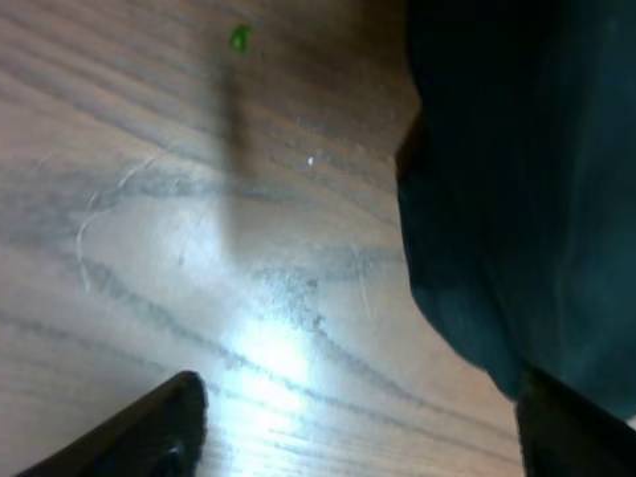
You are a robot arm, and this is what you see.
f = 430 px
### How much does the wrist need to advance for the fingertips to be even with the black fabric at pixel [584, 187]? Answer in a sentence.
Looking down the gripper's axis, the fingertips are behind the black fabric at pixel [584, 187] by 0.060 meters.

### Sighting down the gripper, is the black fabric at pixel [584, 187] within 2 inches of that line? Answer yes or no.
No.

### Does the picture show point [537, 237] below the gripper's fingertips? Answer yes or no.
No.

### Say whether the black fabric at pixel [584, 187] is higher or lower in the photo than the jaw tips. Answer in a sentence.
In the photo, the black fabric at pixel [584, 187] appears higher than the jaw tips.

